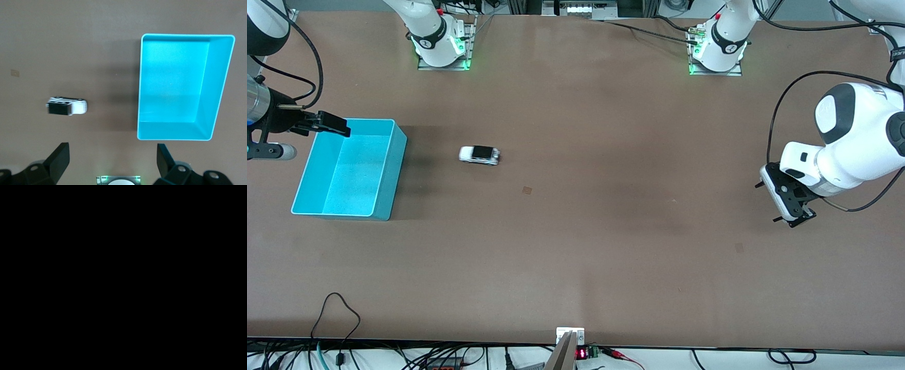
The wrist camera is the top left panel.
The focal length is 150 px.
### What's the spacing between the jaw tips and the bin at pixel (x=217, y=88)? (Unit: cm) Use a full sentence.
Measured at the fingertips, my distance to the bin at pixel (x=217, y=88) is 40.4 cm.

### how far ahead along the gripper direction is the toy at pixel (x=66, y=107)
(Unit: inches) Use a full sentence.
Along the tool axis, the toy at pixel (x=66, y=107) sits beyond the tool tip by 12.1 in.

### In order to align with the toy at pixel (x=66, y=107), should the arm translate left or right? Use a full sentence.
From the hand's current position, the toy at pixel (x=66, y=107) is to the left.

